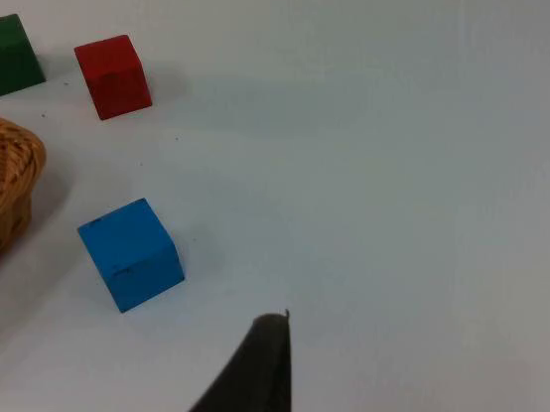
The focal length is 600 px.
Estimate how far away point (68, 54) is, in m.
0.614
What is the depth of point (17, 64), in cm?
55.8
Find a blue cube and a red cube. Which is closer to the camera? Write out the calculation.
Blue cube: pixel (130, 252), depth ≈ 40.2 cm
Red cube: pixel (112, 75), depth ≈ 52.3 cm
Compare the depths: 40.2 < 52.3
Closer to the camera: blue cube
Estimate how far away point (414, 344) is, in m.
0.412
